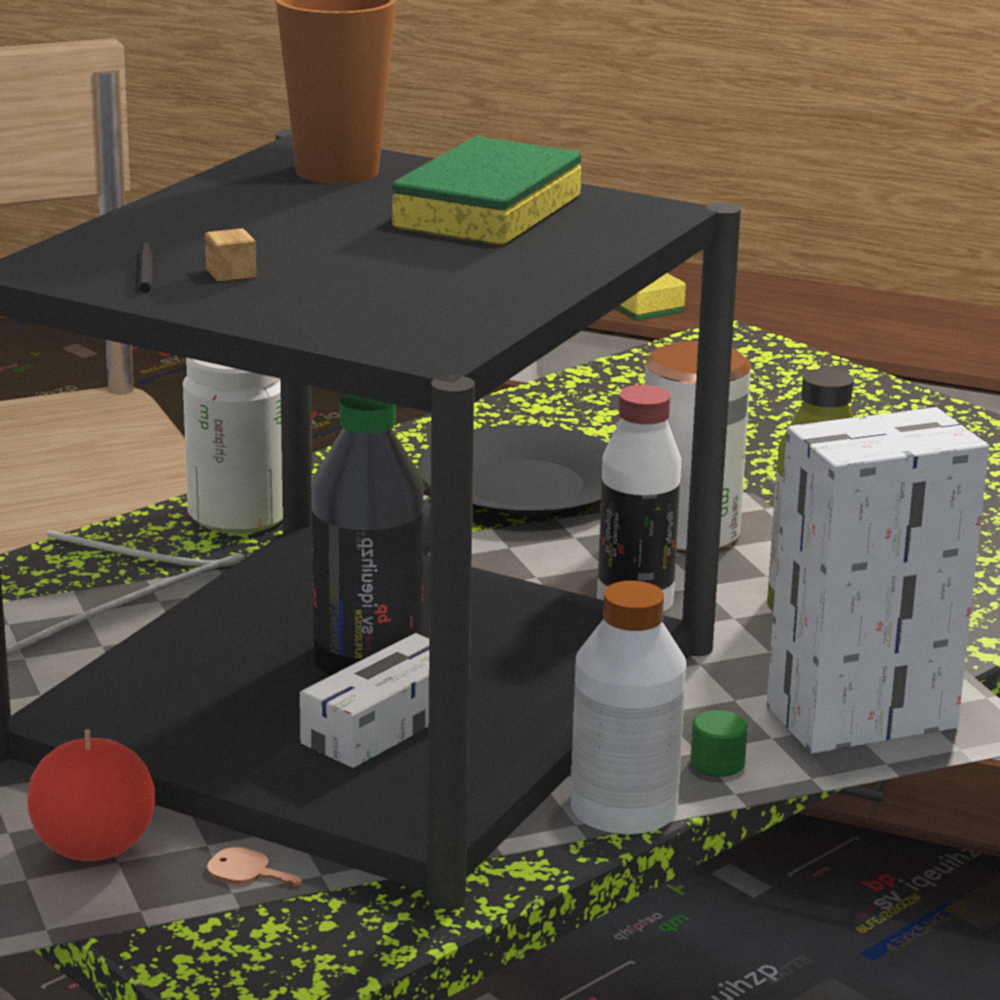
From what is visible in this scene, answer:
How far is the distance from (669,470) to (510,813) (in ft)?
0.92

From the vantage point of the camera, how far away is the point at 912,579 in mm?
1293

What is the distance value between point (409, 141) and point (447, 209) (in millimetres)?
2596

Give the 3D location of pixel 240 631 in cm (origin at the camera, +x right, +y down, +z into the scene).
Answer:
(-14.9, 7.6, 139.9)

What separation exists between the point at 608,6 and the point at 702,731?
2.47 meters

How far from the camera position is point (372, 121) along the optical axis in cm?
133.4

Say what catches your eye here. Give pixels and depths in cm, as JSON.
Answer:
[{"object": "block", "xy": [230, 255], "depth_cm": 118.5}]

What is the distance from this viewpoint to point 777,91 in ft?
11.68

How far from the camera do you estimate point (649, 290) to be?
2635 millimetres

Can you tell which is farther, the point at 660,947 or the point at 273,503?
the point at 660,947

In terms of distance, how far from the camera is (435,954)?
3.748 feet

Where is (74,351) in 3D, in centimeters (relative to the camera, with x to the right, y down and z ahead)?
(-71.5, -24.9, 408.8)

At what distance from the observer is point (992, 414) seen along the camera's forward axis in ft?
5.81

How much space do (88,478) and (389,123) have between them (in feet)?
4.82

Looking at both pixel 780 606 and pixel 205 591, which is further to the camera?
pixel 205 591

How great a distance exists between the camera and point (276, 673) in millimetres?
1354

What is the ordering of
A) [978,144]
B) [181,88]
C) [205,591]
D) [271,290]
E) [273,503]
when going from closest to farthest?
[271,290] < [205,591] < [273,503] < [978,144] < [181,88]

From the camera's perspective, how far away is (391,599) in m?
1.33
